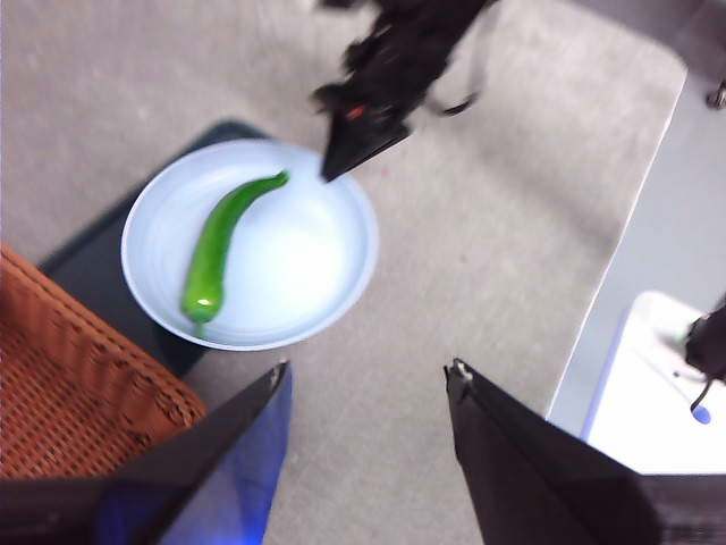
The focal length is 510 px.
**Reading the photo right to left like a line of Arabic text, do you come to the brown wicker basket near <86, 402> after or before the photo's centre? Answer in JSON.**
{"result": "after"}

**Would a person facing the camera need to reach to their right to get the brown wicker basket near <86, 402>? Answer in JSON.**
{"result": "yes"}

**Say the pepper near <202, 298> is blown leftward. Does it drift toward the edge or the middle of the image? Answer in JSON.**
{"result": "the edge"}

